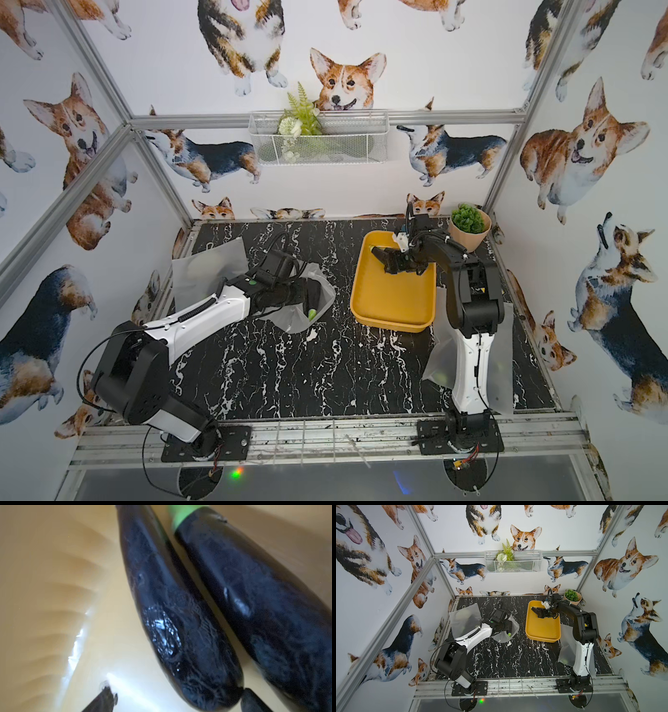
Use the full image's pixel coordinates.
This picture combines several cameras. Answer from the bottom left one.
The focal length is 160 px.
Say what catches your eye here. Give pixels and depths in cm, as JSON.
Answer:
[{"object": "thicker eggplant", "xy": [290, 621], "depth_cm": 6.4}, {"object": "slimmer eggplant", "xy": [172, 609], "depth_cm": 7.9}]

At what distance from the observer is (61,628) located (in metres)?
0.139

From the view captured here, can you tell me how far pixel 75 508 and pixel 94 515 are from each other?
13 millimetres

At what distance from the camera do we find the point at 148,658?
0.442 ft

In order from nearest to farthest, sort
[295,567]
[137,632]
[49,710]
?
1. [295,567]
2. [137,632]
3. [49,710]

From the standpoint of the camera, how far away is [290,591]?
2.62 inches

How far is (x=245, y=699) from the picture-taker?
8.2 centimetres

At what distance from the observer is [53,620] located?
0.430ft

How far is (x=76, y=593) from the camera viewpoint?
0.438 ft

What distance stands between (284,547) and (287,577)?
0.121ft

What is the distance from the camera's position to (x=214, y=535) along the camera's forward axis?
0.266 feet

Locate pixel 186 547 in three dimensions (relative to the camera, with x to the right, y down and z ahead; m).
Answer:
(0.012, -0.033, 0.091)

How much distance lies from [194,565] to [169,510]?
0.040m

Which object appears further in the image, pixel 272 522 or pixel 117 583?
pixel 117 583

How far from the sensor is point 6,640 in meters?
0.112

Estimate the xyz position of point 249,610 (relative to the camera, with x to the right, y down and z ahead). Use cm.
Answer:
(3.8, 0.1, 7.1)

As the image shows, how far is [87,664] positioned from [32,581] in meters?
0.082

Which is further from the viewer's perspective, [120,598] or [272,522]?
[120,598]
